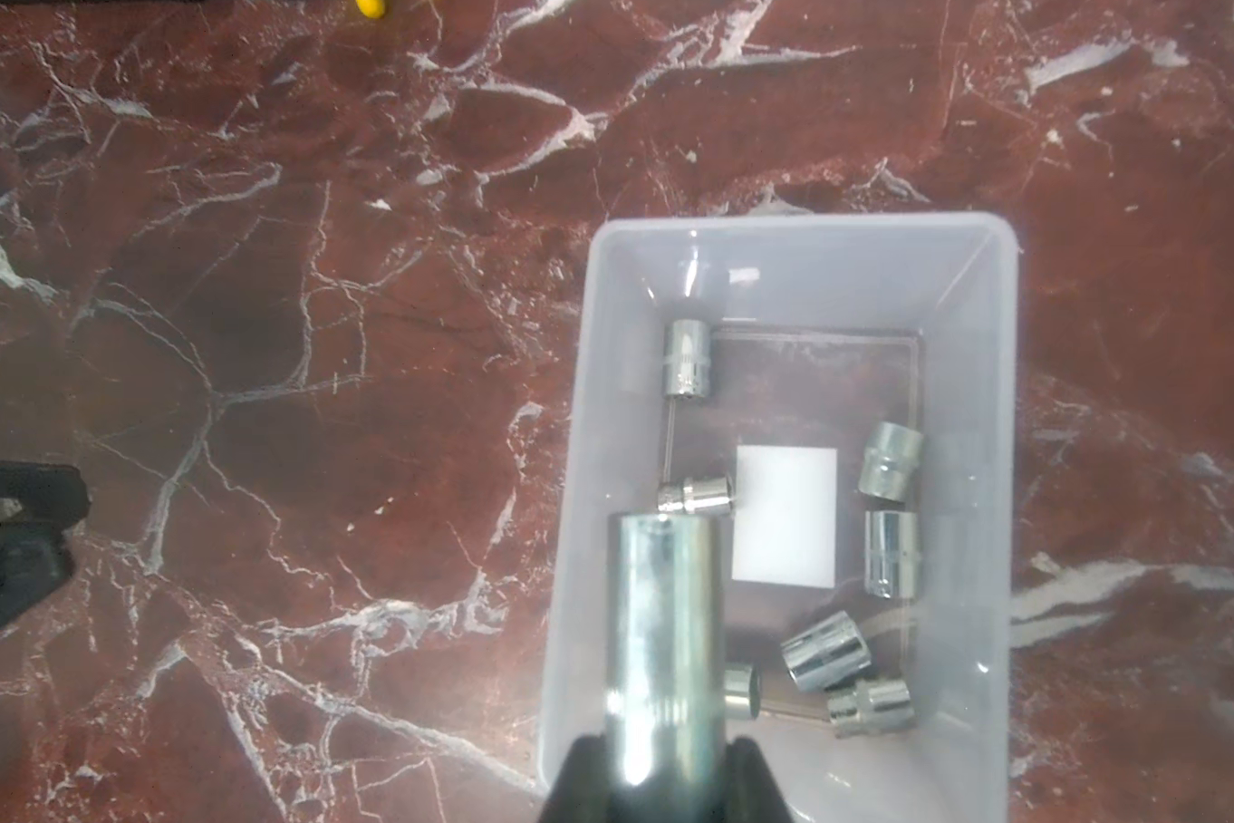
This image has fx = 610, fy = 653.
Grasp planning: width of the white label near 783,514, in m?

0.036 meters

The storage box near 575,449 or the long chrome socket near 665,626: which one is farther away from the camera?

the storage box

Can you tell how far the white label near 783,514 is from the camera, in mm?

220 millimeters

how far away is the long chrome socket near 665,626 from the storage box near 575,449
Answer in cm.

8.9 centimeters

